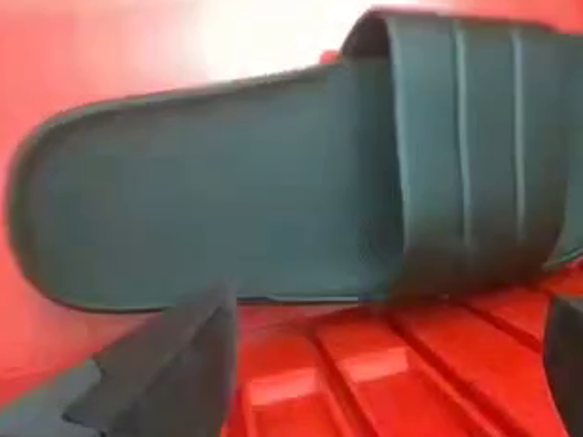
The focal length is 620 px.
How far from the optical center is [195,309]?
0.09 meters

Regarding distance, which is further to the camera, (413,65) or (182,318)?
(413,65)

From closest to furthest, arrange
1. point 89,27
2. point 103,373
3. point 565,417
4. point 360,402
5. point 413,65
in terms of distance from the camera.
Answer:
point 103,373 → point 565,417 → point 360,402 → point 413,65 → point 89,27

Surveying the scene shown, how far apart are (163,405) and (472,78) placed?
166 mm

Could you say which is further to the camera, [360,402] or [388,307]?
[388,307]

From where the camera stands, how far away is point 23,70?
0.23m

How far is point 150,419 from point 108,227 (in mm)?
156

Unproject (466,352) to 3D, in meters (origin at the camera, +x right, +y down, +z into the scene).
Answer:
(0.052, 0.040, 0.180)

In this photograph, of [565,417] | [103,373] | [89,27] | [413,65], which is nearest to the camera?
[103,373]

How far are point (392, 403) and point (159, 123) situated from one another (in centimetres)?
12.1

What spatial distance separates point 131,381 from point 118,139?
0.513 feet

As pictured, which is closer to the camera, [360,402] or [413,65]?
[360,402]

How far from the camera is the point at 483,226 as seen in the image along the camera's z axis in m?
0.21

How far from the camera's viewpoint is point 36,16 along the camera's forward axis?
0.763 feet

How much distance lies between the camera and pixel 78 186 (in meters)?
0.21

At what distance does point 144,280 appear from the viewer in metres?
0.22

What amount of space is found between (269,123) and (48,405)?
16.4 centimetres

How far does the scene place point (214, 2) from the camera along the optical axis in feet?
0.78

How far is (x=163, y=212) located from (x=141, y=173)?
16 millimetres

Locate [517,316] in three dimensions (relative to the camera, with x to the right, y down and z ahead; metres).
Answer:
(0.074, 0.032, 0.198)

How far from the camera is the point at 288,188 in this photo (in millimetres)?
223

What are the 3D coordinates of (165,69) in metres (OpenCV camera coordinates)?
(-0.048, -0.058, 0.239)

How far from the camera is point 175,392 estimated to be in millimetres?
76
